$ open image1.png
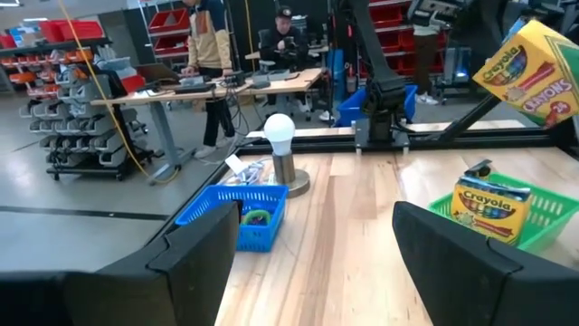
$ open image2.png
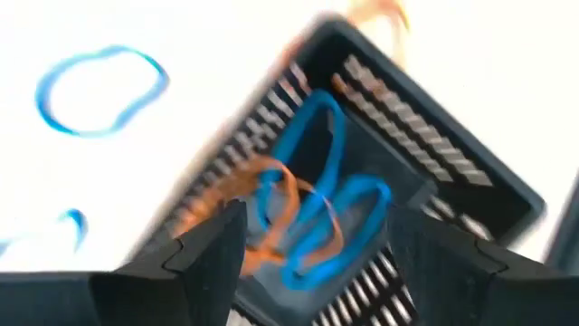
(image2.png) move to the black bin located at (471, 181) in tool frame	right: 0.07 m; up: 0.01 m; forward: 0.02 m
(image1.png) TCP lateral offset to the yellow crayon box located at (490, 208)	right: 0.22 m
